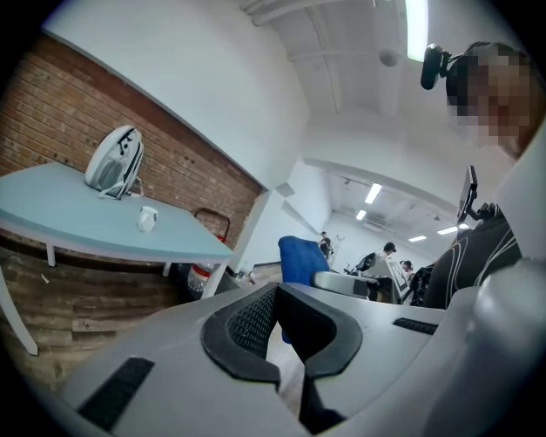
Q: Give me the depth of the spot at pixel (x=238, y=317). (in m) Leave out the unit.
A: 0.06
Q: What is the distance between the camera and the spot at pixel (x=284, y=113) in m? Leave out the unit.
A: 1.51
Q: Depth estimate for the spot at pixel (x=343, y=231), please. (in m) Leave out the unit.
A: 5.96
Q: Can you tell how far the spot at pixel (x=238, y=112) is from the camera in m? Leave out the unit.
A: 1.05
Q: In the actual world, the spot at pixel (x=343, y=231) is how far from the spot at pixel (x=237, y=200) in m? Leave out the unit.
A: 5.86
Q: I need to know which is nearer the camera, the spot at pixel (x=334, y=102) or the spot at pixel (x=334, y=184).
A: spot at pixel (x=334, y=102)
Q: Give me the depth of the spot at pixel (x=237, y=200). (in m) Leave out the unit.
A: 1.69
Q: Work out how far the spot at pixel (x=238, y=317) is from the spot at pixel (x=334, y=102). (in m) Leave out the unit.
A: 2.56
